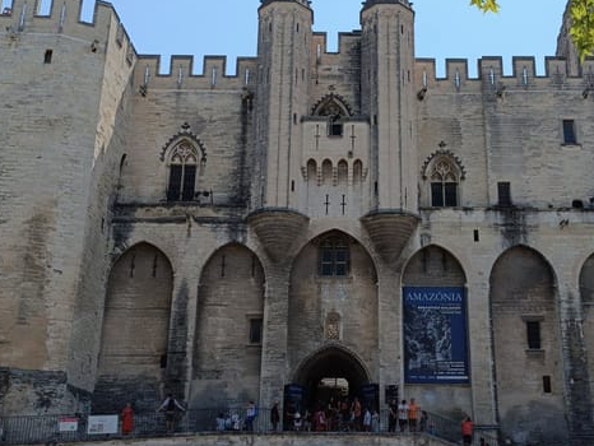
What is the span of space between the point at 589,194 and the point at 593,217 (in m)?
1.58

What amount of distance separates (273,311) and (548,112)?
12.7 metres

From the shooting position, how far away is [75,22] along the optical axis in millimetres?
26832

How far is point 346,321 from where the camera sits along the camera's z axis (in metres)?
25.5

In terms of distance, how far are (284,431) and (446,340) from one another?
22.1 ft

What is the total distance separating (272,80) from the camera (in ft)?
87.3

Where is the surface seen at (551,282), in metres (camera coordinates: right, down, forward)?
(8.66, 2.02, 25.44)

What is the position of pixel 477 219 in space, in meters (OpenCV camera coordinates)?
(6.13, -0.11, 25.61)

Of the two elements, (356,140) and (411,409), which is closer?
(411,409)

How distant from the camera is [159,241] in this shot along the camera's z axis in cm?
2611

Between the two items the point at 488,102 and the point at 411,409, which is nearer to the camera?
the point at 411,409

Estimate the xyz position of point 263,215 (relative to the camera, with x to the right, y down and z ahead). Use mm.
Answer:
(-1066, -228, 25104)

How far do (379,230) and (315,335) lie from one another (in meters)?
4.10

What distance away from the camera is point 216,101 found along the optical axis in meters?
28.8

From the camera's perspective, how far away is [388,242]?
25.1 m

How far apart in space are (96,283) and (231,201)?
5.32 metres

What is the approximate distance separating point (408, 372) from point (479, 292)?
352 centimetres

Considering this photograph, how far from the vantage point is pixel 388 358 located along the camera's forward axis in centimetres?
2412

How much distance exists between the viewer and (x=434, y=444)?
64.6ft

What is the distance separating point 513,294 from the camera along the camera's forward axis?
1009 inches
